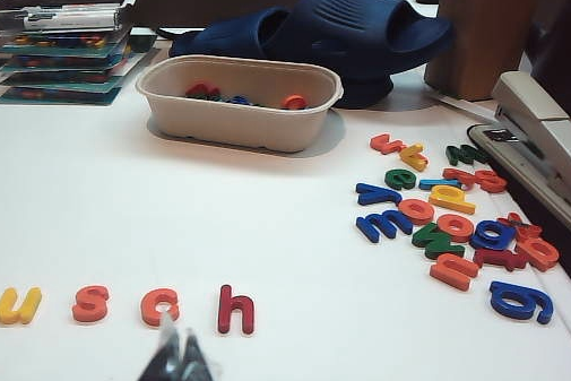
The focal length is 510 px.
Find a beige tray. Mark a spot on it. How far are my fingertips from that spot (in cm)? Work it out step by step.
Where the fingertips would meet: pixel (180, 346), depth: about 9.6 cm
Beige tray: pixel (238, 120), depth: about 44.4 cm
Forward = object depth - fingertip depth = 44.4 - 9.6 = 34.8 cm
Right of the fingertips: about 1.7 cm
Down from the fingertips: about -6.0 cm
Total distance = sqrt(forward^2 + right^2 + down^2) = sqrt(34.8^2 + 1.7^2 + (-6.0)^2) = 35.4 cm
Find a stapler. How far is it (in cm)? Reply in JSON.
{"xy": [538, 132], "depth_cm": 39.2}
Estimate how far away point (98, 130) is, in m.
0.50
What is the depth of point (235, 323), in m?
0.29
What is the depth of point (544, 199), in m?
0.38
